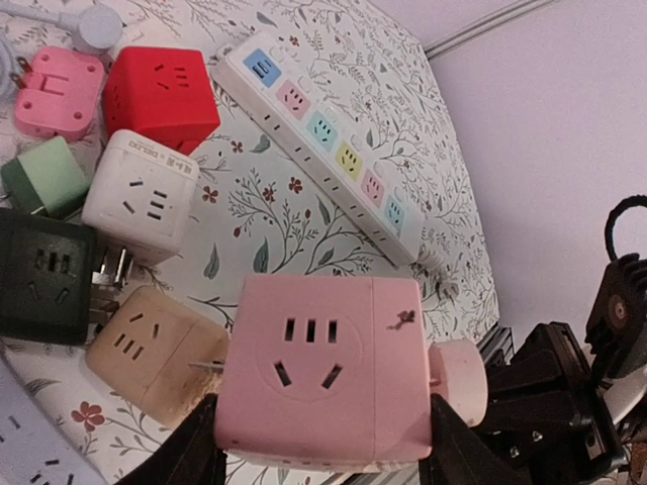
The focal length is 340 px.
From the lens, the spot at (x=513, y=317) is about seventy-two centimetres away.
Going straight from the spot at (x=189, y=17) to the spot at (x=513, y=317) covers eighty-four centimetres.
Measured from the camera, the spot at (x=609, y=126) is fifty-three centimetres away.
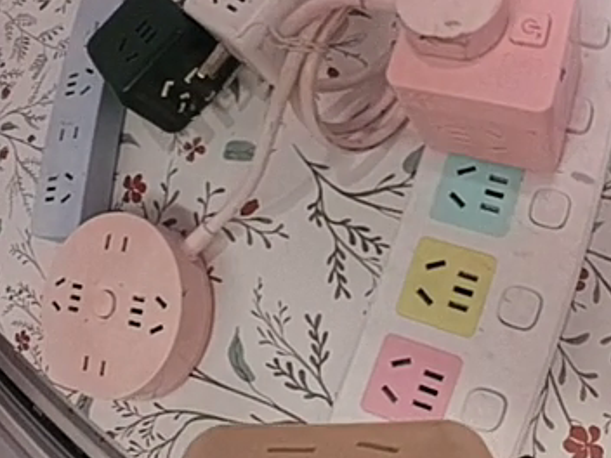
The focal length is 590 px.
From the lens, the spot at (x=469, y=405) is about twenty-two centimetres away.
Going straight from the spot at (x=172, y=450) to the spot at (x=252, y=235) covers twelve centimetres.
Measured from the camera, the spot at (x=172, y=450) is thirty centimetres away.
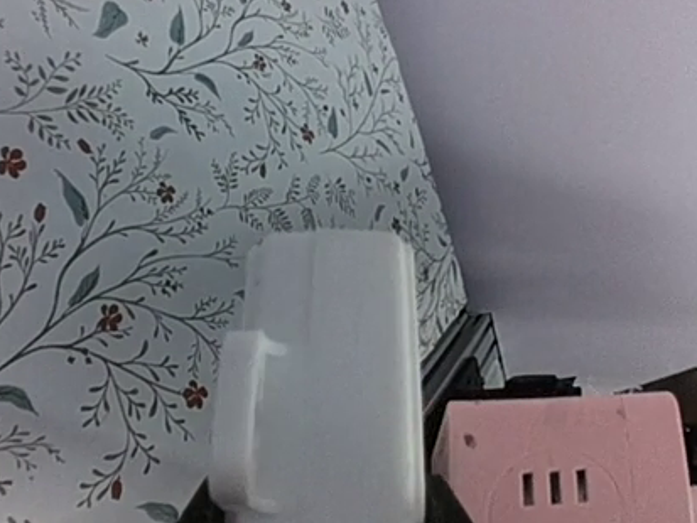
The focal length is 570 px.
From the lens, the spot at (x=289, y=272) is about ten centimetres away.
Going straight from the spot at (x=46, y=348) to the spot at (x=603, y=140) covers sixty-five centimetres.
Measured from the camera, the spot at (x=46, y=348) is twenty-five centimetres away.
